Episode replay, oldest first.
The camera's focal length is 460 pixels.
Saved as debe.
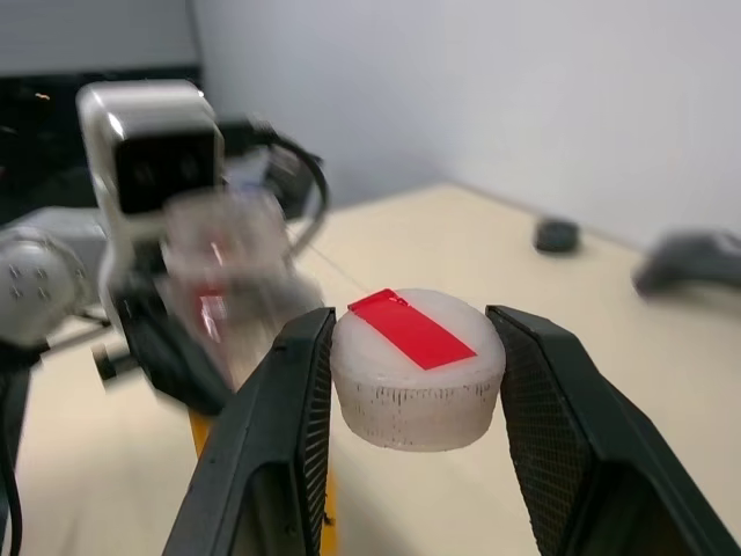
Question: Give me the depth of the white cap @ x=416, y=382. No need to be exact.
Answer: The white cap @ x=416, y=382 appears at a camera distance of 8 cm.

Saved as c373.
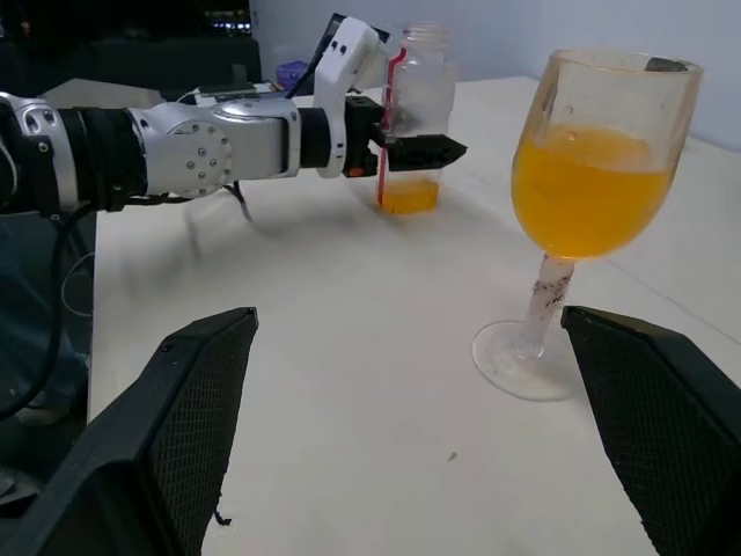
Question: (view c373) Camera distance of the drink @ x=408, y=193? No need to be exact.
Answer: The z-distance from the camera to the drink @ x=408, y=193 is 41 cm.

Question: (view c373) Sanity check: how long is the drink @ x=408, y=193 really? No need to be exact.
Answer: The estimate for the length of the drink @ x=408, y=193 is 6 cm.

